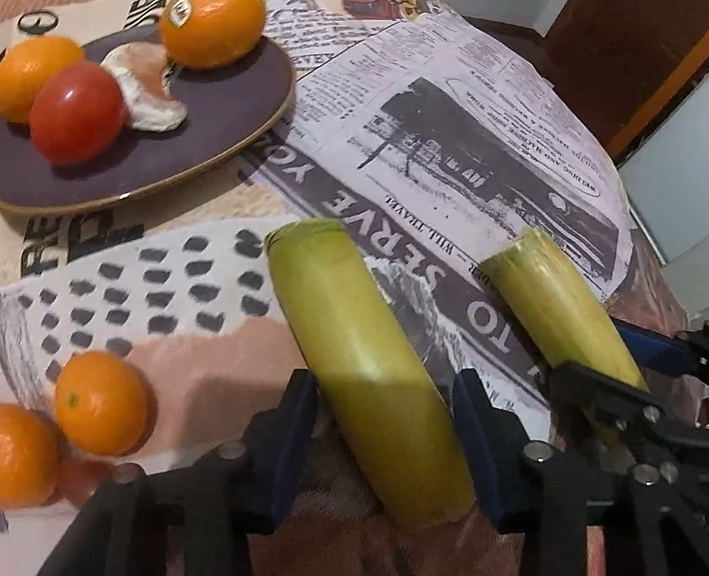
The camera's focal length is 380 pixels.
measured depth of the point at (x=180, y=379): 119 millimeters.
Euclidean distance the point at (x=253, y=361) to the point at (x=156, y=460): 51 millimeters.
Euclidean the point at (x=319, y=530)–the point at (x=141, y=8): 394 millimeters.
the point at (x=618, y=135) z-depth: 924 millimeters.
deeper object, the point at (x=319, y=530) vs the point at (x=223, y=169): The point at (x=223, y=169).
